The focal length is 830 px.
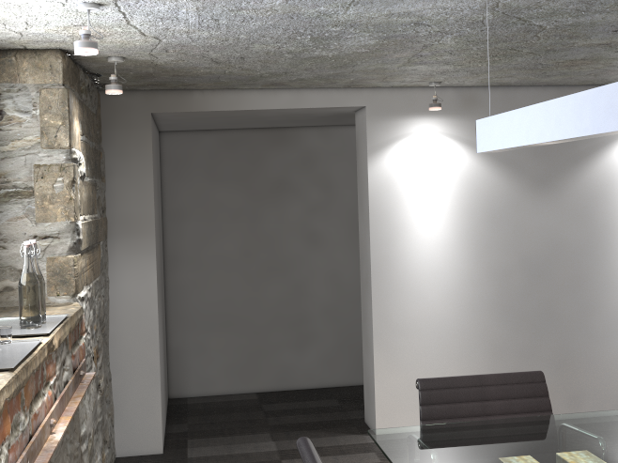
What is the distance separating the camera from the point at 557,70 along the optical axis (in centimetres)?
460

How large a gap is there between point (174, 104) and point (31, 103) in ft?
4.88

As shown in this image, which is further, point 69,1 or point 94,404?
point 94,404

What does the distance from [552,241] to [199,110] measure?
2368mm

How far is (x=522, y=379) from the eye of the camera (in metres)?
3.00

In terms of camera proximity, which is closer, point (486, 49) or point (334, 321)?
point (486, 49)

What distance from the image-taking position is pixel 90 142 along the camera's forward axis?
4263mm

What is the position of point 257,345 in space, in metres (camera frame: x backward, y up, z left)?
(-6.42, -0.87, 0.39)

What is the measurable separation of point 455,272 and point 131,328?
2.00m

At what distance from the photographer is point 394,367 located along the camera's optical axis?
5.17m

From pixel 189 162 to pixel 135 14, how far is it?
11.2ft

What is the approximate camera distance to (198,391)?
6.37 meters

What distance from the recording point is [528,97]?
523 cm

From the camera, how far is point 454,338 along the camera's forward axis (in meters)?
5.22

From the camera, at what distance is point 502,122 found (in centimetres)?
259

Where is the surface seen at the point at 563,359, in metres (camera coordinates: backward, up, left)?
(-5.33, -0.82, -1.64)

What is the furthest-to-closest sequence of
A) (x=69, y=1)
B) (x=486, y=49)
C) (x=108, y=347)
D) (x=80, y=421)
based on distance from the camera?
1. (x=108, y=347)
2. (x=486, y=49)
3. (x=80, y=421)
4. (x=69, y=1)

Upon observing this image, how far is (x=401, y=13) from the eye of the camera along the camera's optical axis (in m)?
2.99

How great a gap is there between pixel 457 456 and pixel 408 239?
274 centimetres

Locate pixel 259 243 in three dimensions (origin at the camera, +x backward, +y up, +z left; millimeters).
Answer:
(-6390, -92, 377)

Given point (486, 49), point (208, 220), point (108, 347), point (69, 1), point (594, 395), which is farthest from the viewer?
point (208, 220)

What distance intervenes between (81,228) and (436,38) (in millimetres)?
1755

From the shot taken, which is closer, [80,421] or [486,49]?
[80,421]
